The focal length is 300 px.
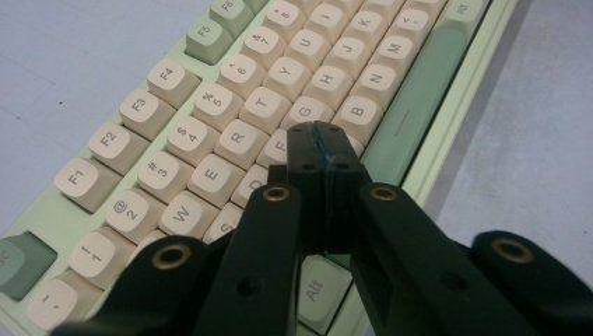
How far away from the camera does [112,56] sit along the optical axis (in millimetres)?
204

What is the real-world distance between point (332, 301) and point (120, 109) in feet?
0.377

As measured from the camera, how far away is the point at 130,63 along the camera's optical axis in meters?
0.199

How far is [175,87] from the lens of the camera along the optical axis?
0.135m

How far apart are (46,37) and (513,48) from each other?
31.0 cm

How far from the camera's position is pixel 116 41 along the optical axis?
211mm

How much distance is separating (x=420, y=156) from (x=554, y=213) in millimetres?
63

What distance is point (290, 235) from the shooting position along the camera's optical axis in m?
0.063

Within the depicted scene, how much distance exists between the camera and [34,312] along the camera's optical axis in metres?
0.102

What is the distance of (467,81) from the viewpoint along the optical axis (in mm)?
134

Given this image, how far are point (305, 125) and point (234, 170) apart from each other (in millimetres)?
34

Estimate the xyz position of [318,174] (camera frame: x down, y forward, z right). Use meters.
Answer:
(0.002, 0.083, 0.006)

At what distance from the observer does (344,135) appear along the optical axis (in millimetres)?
101

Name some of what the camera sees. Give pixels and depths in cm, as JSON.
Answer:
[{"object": "green space bar", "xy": [411, 111], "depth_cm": 12.3}, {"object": "keyboard", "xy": [210, 126], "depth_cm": 13.1}]

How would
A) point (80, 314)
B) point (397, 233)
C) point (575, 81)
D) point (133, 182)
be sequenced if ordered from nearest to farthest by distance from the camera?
point (397, 233)
point (80, 314)
point (133, 182)
point (575, 81)

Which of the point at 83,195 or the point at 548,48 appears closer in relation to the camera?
the point at 83,195

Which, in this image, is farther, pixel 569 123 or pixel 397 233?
pixel 569 123

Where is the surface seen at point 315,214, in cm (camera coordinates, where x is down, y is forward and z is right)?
(1.3, 8.6, 0.5)
